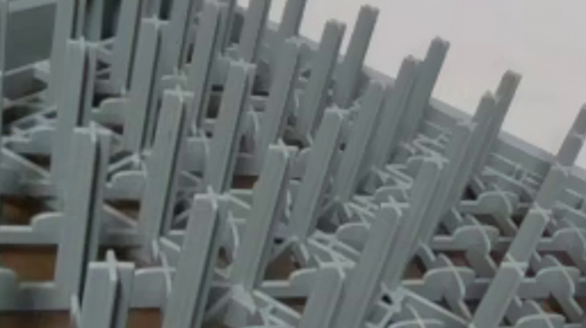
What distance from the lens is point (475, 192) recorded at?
47.6 cm

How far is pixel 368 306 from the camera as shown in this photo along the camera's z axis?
0.319 metres

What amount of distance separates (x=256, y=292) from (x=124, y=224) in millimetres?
77

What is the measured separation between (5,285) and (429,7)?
402 mm

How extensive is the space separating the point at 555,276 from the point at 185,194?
0.673 feet

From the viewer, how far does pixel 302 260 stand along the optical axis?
1.203 ft

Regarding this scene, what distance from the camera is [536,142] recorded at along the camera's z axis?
59.1 cm

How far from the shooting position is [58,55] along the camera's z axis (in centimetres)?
42.0

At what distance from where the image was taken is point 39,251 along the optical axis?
35.0cm

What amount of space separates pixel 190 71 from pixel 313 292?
0.255 m

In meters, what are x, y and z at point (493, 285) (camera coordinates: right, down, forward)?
(0.099, 0.060, 0.353)

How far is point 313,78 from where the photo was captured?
0.488 meters

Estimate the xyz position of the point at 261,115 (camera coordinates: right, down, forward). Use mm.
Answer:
(-18, -29, 452)

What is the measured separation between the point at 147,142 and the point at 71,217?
0.127 metres

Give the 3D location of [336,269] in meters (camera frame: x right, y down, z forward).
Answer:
(0.015, 0.036, 0.250)

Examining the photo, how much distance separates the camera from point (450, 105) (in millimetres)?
570

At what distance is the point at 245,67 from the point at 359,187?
10.3 cm

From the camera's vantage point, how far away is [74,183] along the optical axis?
0.296m
